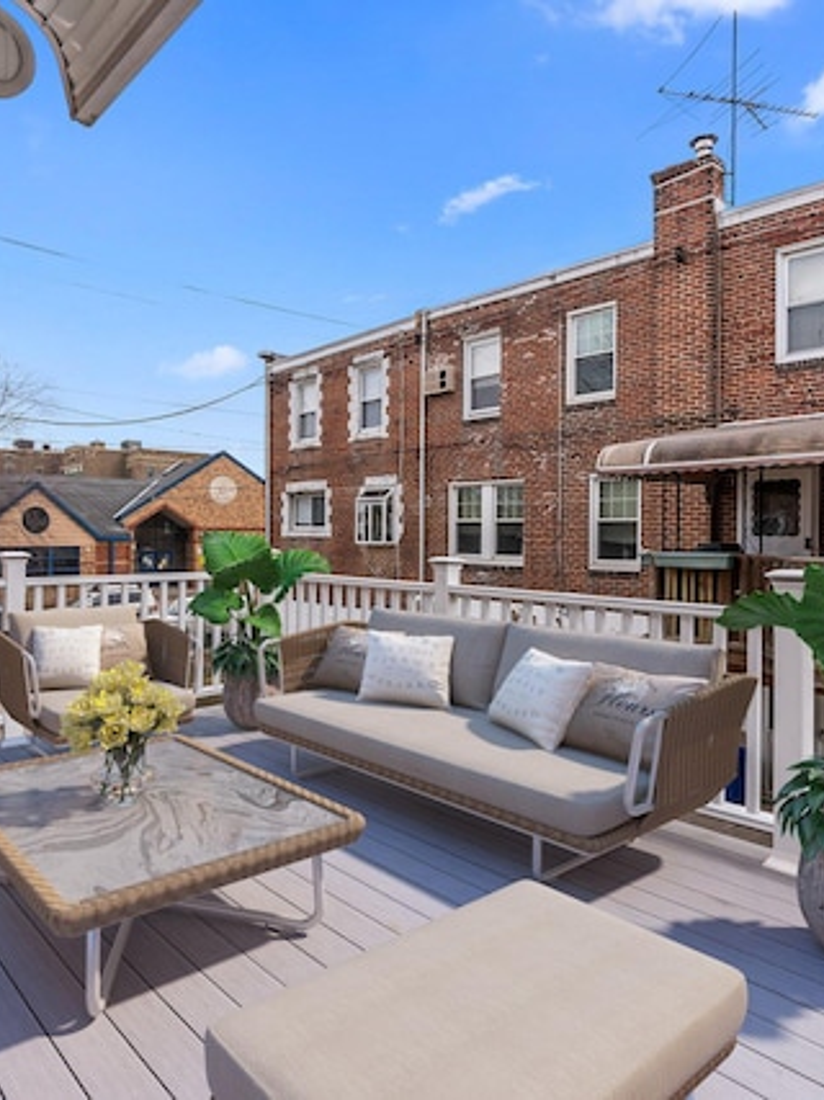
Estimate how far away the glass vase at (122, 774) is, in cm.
277.8
